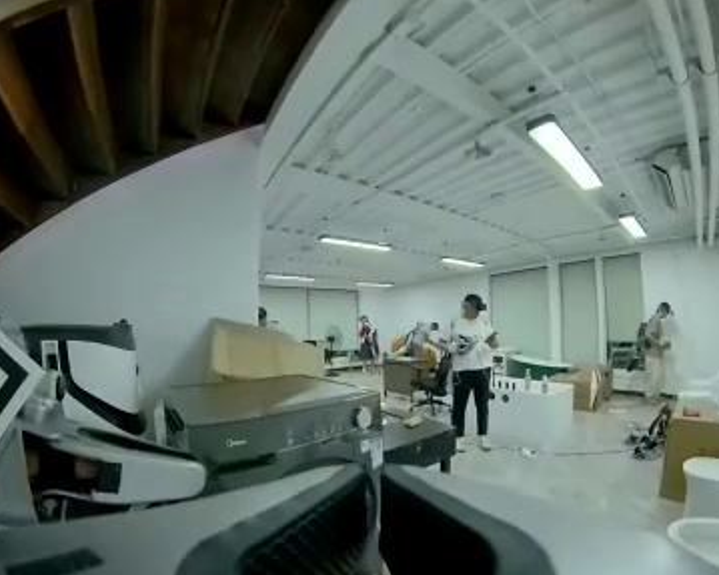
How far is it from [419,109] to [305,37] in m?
0.956

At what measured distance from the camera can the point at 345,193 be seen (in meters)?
3.257

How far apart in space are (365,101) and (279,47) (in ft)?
2.327

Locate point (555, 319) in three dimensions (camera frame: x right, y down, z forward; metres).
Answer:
(3.323, 0.501, 4.512)

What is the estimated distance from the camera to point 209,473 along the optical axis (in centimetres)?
56.2

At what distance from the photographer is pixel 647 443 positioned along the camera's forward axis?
1953 mm

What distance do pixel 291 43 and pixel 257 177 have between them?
36.67 inches

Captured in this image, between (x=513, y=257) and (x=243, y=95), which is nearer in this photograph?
(x=243, y=95)

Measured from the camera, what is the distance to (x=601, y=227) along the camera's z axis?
11.882 feet

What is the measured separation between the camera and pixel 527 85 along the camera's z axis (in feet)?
5.336

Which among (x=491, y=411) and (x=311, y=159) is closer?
(x=311, y=159)

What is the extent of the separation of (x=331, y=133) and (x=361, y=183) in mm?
907

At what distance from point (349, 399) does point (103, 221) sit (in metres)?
1.665

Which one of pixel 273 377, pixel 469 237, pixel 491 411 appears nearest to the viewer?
pixel 273 377

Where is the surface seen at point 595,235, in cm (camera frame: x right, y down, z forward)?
(356.9, -86.2, 384.1)

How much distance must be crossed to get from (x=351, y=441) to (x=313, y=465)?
0.139 metres

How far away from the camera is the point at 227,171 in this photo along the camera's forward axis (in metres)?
1.909

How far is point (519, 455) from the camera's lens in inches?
97.55

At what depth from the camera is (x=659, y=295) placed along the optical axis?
11.422ft

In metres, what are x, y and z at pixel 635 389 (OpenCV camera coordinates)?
(4.429, 1.564, 3.579)

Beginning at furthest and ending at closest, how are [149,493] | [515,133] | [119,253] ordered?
[515,133]
[119,253]
[149,493]

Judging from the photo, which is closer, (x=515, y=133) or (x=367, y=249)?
(x=515, y=133)

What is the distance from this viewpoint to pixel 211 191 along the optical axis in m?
1.836
